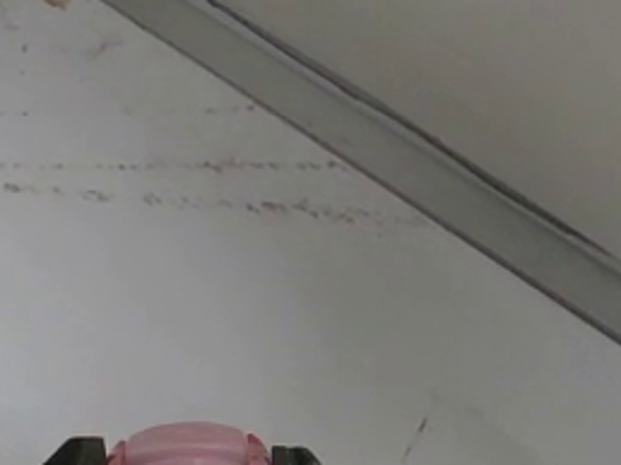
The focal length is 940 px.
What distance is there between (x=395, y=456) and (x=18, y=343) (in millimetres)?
138

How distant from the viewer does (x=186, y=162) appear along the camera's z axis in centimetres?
35.9

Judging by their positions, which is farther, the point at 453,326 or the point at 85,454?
the point at 453,326

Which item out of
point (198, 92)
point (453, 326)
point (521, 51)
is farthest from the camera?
point (198, 92)

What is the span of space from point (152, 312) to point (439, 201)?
0.374ft

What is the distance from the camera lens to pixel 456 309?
328 millimetres

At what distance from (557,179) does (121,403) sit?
0.555 feet

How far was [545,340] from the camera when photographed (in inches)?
12.69

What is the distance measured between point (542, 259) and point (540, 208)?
0.068 ft

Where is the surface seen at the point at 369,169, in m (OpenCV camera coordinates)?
(0.022, -0.023, 0.365)

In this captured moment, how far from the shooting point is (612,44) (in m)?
0.275

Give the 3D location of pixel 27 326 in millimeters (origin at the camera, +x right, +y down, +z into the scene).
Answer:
(-101, 33, 329)

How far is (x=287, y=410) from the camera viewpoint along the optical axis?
312 mm

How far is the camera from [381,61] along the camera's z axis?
0.362 metres

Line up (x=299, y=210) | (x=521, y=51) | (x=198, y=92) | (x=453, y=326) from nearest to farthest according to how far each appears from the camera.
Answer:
(x=521, y=51), (x=453, y=326), (x=299, y=210), (x=198, y=92)

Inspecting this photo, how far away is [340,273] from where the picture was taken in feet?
1.101

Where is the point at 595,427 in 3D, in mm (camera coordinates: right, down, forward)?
(92, 63, 308)

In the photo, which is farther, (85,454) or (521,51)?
(521,51)

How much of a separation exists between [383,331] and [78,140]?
0.140 meters

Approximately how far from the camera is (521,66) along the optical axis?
309mm

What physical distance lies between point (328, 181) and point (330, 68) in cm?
5.8

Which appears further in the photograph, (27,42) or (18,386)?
(27,42)

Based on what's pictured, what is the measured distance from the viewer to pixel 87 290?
13.18 inches
